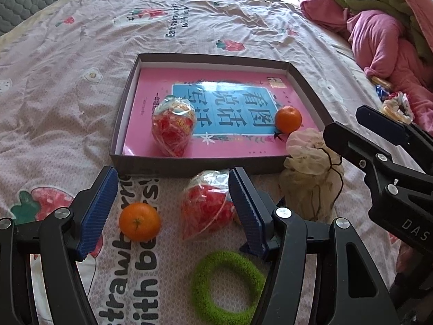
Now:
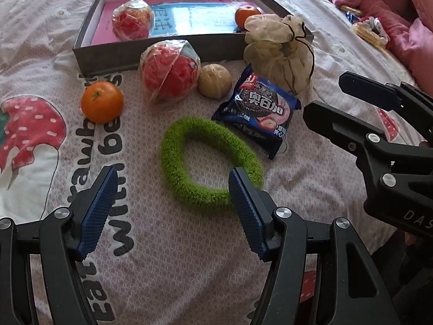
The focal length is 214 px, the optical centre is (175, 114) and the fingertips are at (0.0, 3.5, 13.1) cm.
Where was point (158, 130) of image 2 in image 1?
[190, 255]
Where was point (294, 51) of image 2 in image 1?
[325, 177]
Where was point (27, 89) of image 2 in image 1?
[58, 181]
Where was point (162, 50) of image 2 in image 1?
[207, 196]
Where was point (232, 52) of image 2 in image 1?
[268, 168]
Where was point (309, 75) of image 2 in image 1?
[334, 199]
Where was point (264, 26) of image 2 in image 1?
[305, 155]
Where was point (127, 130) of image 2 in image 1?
[162, 250]
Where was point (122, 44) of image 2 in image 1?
[162, 159]
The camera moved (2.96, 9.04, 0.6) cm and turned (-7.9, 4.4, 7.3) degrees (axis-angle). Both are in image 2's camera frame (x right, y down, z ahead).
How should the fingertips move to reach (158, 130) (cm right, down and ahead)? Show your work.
Same point in image 1: (190, 255)
Lens distortion: too large to triangulate
Depth by eye ≈ 17.9 cm
Right of the camera = (x - centre x) · depth / focal length = (158 - 175) · 17.9 / 214 = -1.4 cm
Down from the camera = (y - centre y) · depth / focal length = (130 - 114) · 17.9 / 214 = 1.3 cm
Offset = (right, down, depth) - fingertips = (-1.4, 1.3, 17.9) - (0.0, 3.5, 13.1) = (-1.4, -2.2, 4.8) cm
If I closed now, would that point be between the fingertips? no
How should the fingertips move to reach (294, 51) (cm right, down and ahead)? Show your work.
Same point in image 1: (325, 177)
Lens distortion: too large to triangulate
Depth by eye ≈ 19.5 cm
Right of the camera ≈ 12.6 cm
Down from the camera ≈ -6.7 cm
Offset = (right, down, depth) - fingertips = (12.6, -6.7, 19.5) - (0.0, 3.5, 13.1) = (12.6, -10.2, 6.4) cm
If I closed now, would that point be between the fingertips? no
